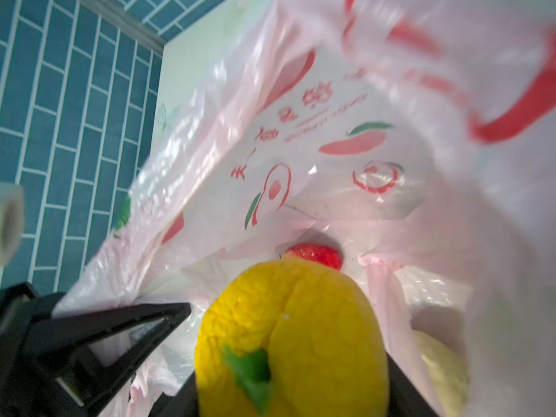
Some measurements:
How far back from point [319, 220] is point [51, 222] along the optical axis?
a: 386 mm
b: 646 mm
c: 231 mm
c
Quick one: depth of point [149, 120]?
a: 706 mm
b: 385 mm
a
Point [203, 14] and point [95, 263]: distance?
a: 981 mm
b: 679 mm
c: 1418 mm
b
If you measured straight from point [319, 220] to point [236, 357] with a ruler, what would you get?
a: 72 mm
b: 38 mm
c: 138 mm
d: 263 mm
d
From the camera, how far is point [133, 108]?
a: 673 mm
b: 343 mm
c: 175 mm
a
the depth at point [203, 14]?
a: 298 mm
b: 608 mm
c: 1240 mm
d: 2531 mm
b
